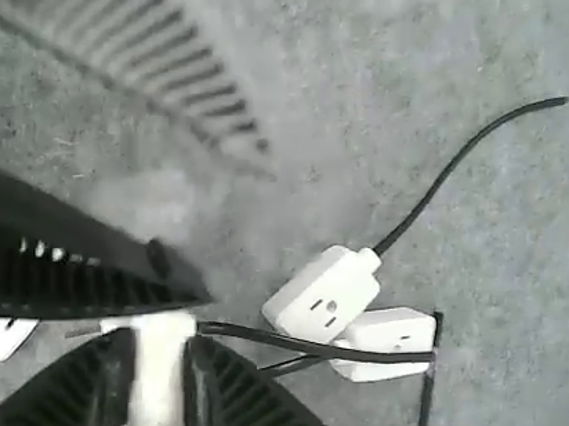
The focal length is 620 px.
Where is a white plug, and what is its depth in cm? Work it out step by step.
Position in the image: (326, 295)
Opposite edges: (286, 333), (372, 251)
Size in pixels = sqrt((372 - 286)**2 + (333 - 251)**2) = 119 px
Physical size ~ 5.7 cm
Depth = focal length * physical size / size in pixels = 620 * 5.7 / 119 = 29.7 cm
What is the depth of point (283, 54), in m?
0.275
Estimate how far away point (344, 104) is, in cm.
28.9
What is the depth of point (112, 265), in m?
0.127
